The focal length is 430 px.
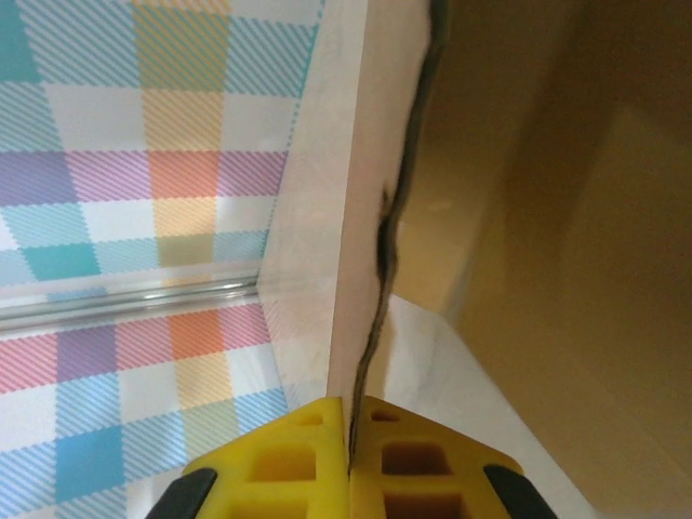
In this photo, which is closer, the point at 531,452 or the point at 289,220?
the point at 531,452

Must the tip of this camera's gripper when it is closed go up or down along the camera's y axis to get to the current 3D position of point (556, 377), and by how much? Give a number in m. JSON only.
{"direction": "down", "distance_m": 0.022}

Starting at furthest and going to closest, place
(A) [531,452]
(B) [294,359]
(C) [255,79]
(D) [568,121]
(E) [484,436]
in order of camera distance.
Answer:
(B) [294,359] > (C) [255,79] > (E) [484,436] > (A) [531,452] > (D) [568,121]

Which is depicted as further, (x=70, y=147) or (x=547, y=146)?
(x=70, y=147)

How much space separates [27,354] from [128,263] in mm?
219

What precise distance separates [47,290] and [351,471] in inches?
30.73

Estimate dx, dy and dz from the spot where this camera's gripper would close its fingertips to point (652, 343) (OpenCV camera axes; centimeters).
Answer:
(11.9, -0.3, 7.0)

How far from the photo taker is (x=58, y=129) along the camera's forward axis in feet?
1.50

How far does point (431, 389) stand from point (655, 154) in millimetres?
206

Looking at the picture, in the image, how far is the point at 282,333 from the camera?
2.188 feet

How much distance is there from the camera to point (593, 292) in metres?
0.18

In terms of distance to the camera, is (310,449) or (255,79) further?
(255,79)

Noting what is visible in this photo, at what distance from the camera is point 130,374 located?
0.71 meters

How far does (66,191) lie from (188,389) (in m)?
0.37

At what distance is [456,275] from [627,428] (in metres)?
0.12

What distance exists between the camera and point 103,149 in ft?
1.62

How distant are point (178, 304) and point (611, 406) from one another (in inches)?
28.96

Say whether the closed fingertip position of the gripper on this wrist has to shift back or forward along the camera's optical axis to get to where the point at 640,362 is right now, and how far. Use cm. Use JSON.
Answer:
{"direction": "forward", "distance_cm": 7.4}

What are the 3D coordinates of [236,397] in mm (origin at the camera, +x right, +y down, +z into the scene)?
(-181, 235, 731)

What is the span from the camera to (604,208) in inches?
6.81

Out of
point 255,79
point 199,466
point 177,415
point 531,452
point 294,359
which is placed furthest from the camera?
point 177,415

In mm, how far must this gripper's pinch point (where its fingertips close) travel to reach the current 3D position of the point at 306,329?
466

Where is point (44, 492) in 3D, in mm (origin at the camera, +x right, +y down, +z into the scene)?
(-414, 324, 589)

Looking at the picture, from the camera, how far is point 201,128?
0.51m

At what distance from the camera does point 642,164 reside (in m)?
0.16

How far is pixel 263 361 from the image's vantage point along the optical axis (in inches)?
30.75

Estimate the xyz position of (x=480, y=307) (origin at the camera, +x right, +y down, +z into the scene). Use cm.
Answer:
(8.2, 2.7, 24.8)
